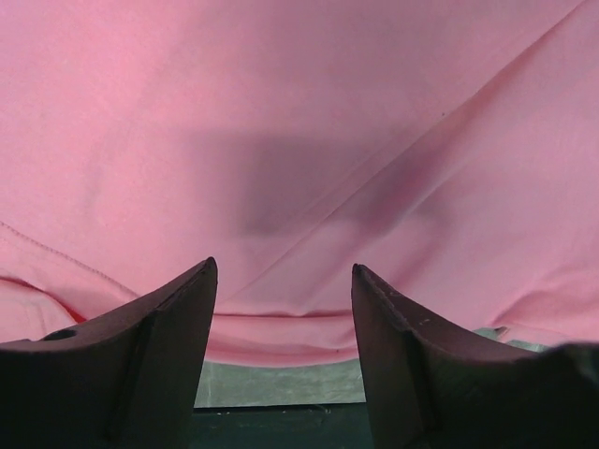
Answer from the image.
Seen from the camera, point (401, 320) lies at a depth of 8.8 cm.
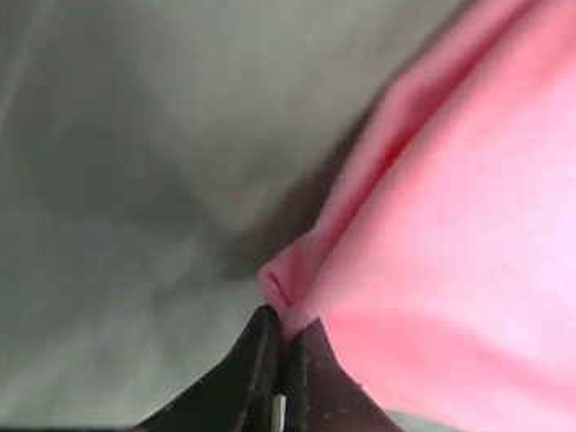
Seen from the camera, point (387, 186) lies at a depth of 15.7 cm.
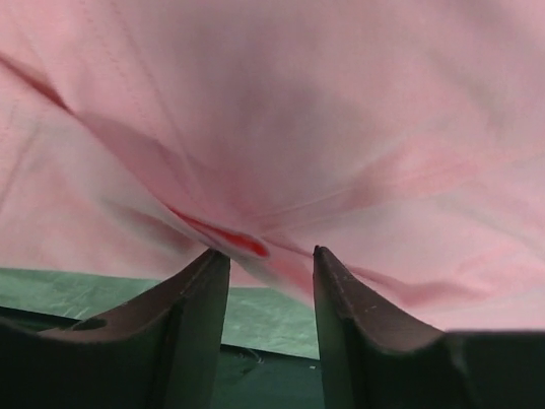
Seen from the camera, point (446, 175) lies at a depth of 16.5 cm.
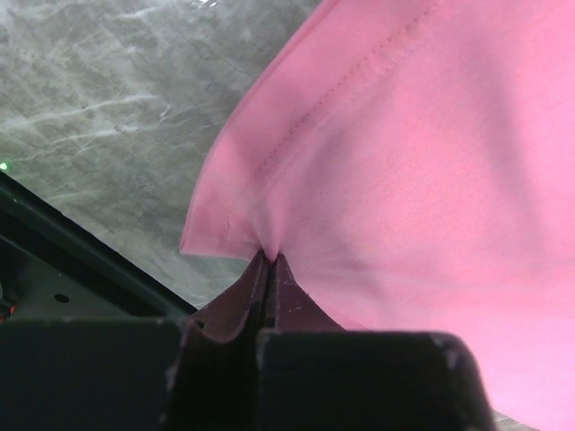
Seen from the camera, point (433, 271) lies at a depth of 15.8 cm.
